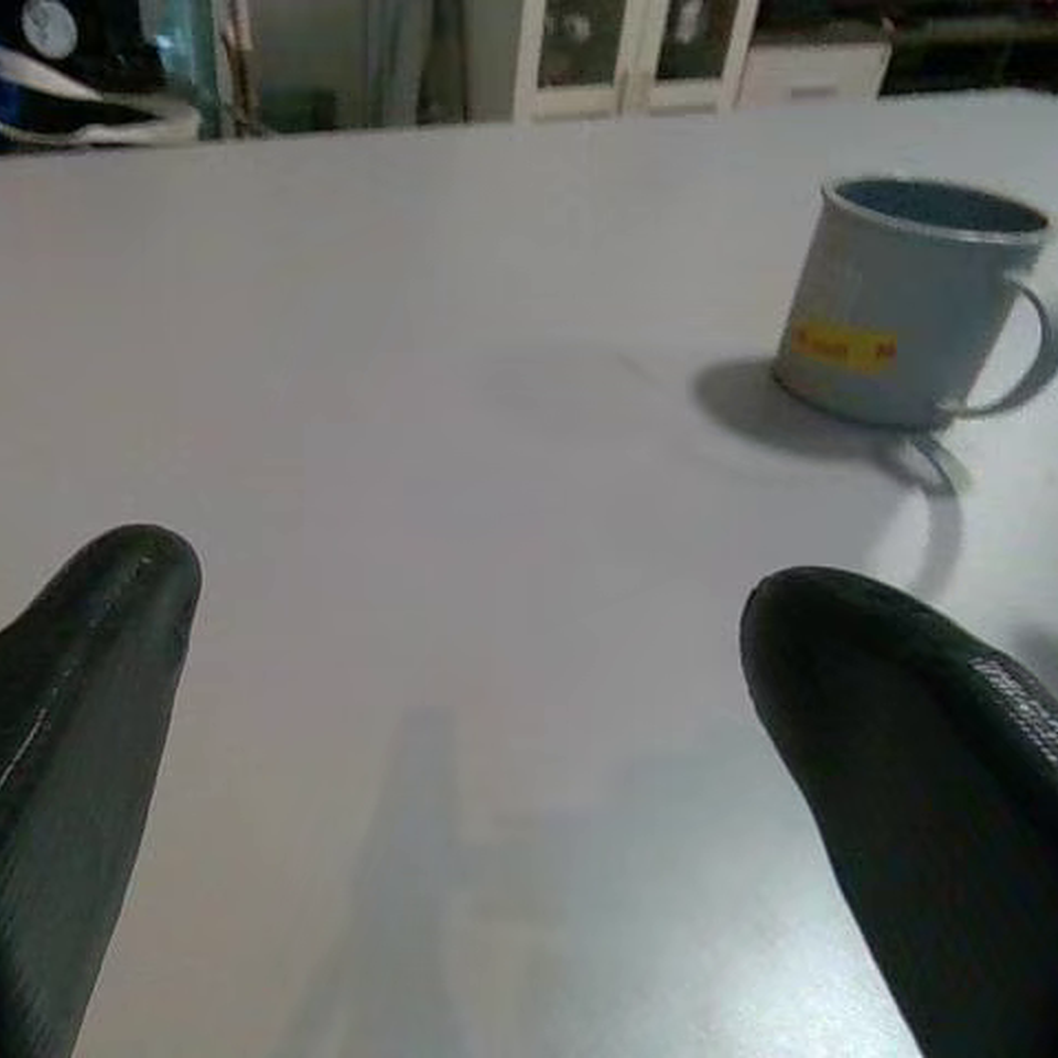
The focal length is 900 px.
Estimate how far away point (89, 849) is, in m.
0.072
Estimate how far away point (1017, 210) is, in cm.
34.4
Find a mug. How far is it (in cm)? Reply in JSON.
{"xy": [898, 300], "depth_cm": 33.1}
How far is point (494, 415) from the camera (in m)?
0.355
